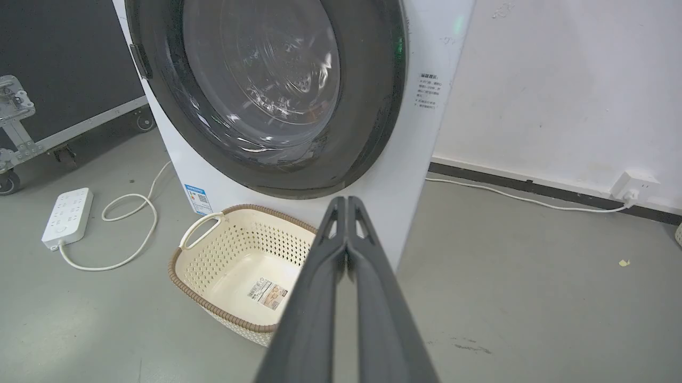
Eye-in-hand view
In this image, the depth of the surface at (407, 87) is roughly 370 mm.
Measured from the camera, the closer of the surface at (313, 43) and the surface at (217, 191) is the surface at (313, 43).
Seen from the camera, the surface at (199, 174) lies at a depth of 664 mm.
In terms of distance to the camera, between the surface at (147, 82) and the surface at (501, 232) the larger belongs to the surface at (501, 232).
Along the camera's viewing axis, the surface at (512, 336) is 562 mm out.
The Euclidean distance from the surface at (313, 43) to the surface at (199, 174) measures 450 mm.
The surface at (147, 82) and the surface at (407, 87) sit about 539 mm from each other.
